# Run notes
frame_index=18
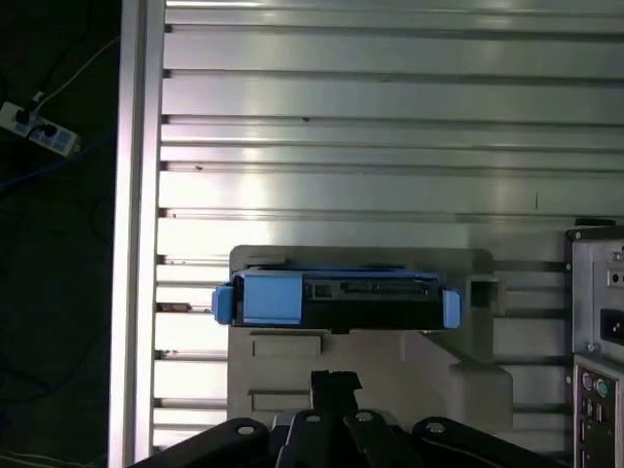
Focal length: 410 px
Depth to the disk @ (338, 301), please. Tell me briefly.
The depth at the disk @ (338, 301) is 0.19 meters.
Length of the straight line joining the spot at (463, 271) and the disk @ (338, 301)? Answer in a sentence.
Measured in 3D, the distance from the spot at (463, 271) to the disk @ (338, 301) is 0.19 meters.
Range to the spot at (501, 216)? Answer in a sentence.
From the lens, the spot at (501, 216) is about 0.35 meters away.
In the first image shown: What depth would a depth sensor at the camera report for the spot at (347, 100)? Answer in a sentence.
From the lens, the spot at (347, 100) is about 0.35 meters away.
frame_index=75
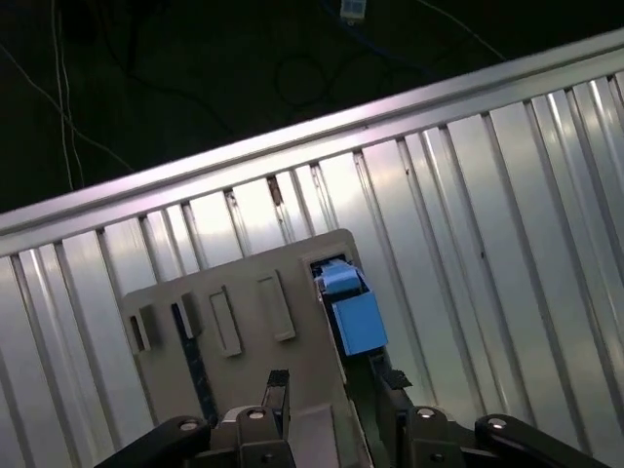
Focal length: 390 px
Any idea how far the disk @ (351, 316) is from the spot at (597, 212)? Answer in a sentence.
From the disk @ (351, 316) to the spot at (597, 212) it is 0.30 meters.
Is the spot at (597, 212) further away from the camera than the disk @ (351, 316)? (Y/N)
Y
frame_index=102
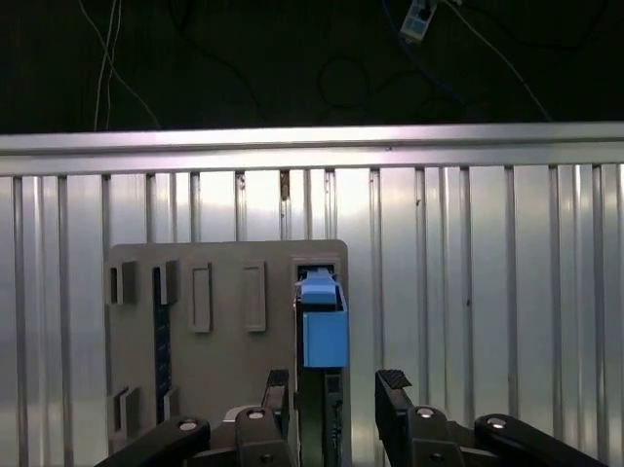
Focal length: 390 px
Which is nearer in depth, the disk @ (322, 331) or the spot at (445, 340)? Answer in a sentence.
In the depth comparison of the disk @ (322, 331) and the spot at (445, 340), the closer one is the disk @ (322, 331).
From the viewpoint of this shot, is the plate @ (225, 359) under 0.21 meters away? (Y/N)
N
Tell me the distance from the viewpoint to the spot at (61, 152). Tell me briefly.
The spot at (61, 152) is at a depth of 0.34 meters.
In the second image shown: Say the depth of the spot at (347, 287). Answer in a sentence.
The distance between the lens and the spot at (347, 287) is 0.18 meters.
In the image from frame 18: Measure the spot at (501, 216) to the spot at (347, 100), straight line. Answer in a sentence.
In the real scene, the spot at (501, 216) and the spot at (347, 100) are separated by 0.17 meters, point to point.
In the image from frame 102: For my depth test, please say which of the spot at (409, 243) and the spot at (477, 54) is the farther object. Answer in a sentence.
Comparing how far the spot at (409, 243) and the spot at (477, 54) are from the camera, the farther is the spot at (477, 54).
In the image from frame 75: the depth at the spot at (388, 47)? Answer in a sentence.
From where the picture was taken, the spot at (388, 47) is about 1.18 meters away.
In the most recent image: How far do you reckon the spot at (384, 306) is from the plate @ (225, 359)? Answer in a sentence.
The spot at (384, 306) and the plate @ (225, 359) sit about 0.15 meters from each other.
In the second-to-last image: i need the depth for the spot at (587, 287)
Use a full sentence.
The distance between the camera and the spot at (587, 287) comes out to 0.34 meters.
